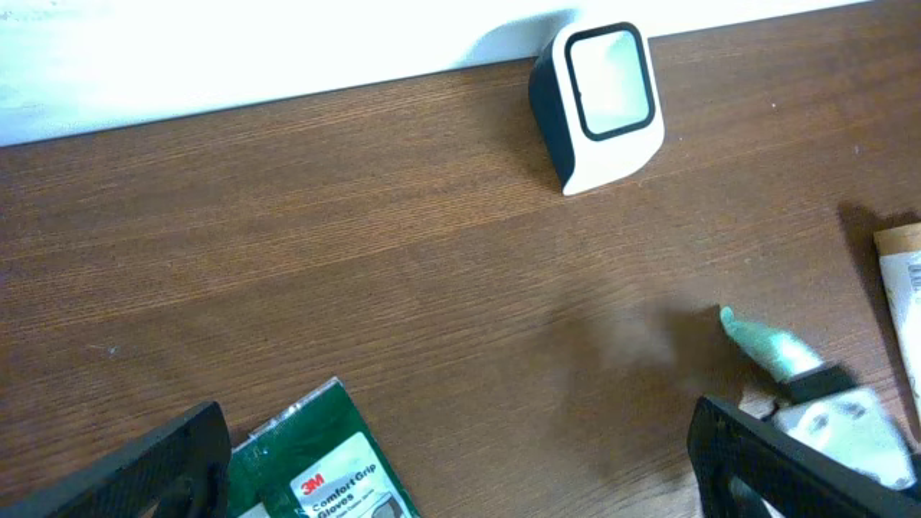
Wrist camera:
Going by the hand-eye camera, the hand must shift toward the packet at (308, 469) down.
Counting only the direction the gripper points, the packet at (308, 469) is ahead of the jaw tips by 16.5 centimetres.
I need to move sideways to line up with the packet at (308, 469), and the move is 11.1 centimetres left.
